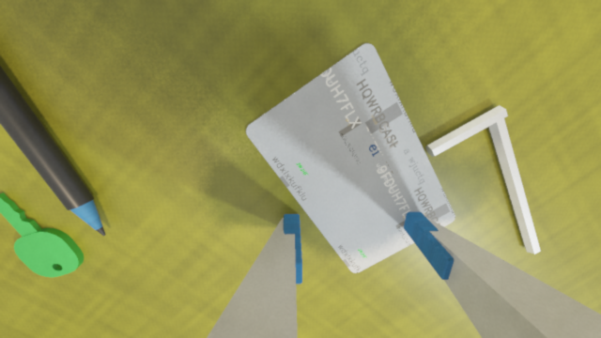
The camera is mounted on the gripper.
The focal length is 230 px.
> I'd like the distance from the camera to the card near [352, 160].
3.6 in
> Depth of the hex key near [505, 165] from the viewer?
3.7 in
> Determine the distance from the hex key near [505, 165] to pixel [496, 233].
1.5 in
> Range to pixel [257, 32]?
3.0 in
